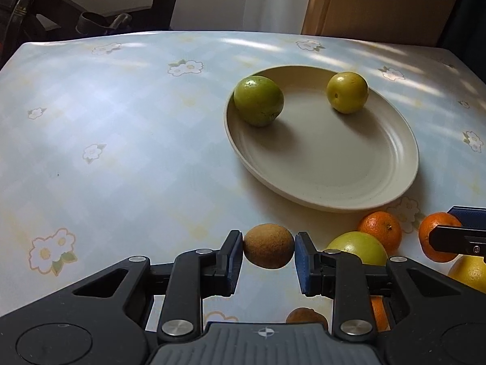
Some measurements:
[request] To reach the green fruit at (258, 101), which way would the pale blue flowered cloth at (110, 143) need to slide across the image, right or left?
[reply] right
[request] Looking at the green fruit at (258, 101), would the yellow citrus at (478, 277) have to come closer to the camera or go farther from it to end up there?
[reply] farther
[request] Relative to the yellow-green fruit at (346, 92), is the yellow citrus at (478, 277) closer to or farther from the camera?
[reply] closer
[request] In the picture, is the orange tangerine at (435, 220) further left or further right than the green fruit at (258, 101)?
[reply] right
